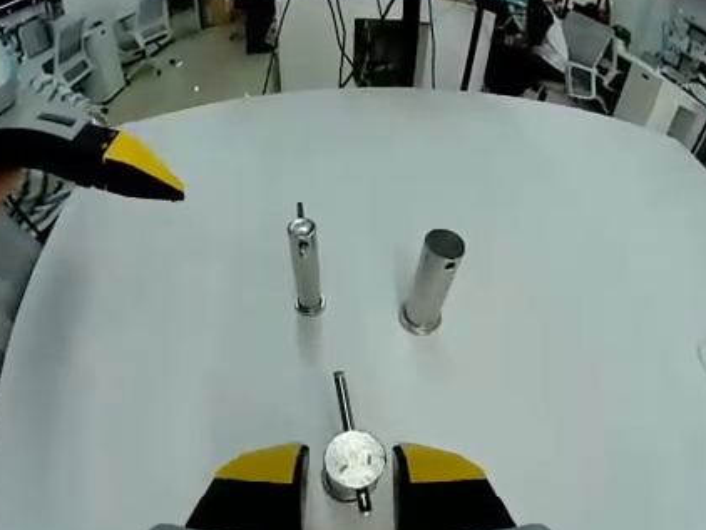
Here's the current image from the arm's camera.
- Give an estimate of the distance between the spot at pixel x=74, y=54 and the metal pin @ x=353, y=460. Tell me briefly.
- They're about 122.0 inches apart.
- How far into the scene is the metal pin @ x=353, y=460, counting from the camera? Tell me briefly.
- Somewhere near 3.9 inches.
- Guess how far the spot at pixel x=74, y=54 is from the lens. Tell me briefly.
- Depth: 66.0 inches.
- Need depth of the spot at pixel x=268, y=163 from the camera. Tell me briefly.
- Depth: 12.3 inches.
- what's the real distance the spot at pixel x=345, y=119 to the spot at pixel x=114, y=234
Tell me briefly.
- They're about 10.5 inches apart.
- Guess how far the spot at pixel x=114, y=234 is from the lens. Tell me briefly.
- 9.7 inches from the camera.
